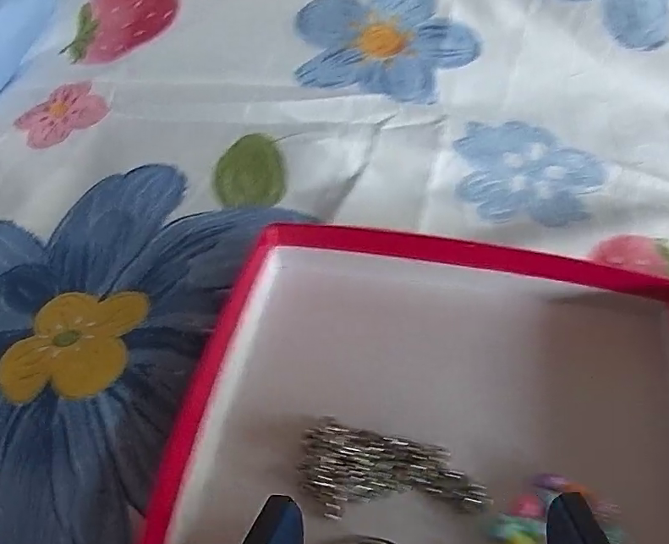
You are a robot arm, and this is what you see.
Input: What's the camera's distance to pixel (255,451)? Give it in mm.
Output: Approximately 196 millimetres
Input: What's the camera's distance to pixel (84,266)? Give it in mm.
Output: Approximately 276 millimetres
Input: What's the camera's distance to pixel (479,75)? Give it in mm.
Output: Approximately 395 millimetres
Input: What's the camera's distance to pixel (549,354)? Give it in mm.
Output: Approximately 224 millimetres
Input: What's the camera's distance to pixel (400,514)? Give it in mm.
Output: Approximately 175 millimetres
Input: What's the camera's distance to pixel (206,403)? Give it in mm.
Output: Approximately 194 millimetres
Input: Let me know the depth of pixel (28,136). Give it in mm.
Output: Approximately 356 millimetres
